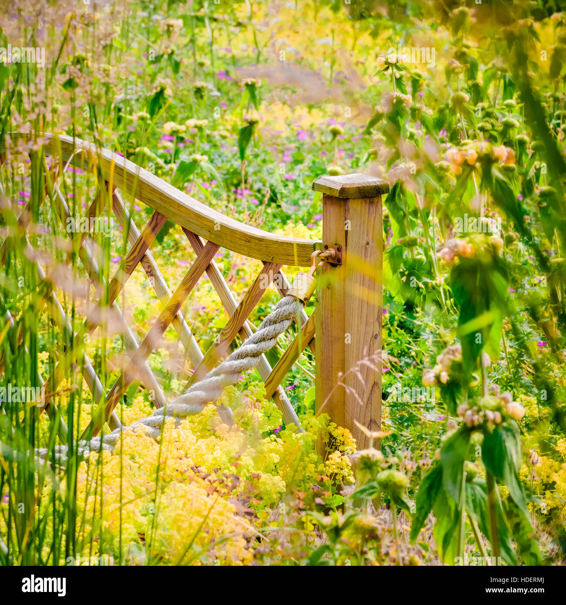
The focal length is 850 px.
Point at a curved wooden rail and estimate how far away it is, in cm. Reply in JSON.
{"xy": [180, 203], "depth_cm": 173.9}
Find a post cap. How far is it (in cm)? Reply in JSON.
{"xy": [351, 186], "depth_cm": 148.1}
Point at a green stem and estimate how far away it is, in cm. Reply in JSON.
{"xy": [493, 516], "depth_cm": 117.5}
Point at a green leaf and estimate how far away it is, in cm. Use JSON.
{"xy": [505, 460], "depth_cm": 111.2}
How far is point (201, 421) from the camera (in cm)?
166.4
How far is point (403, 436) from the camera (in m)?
1.847
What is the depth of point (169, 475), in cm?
146.8
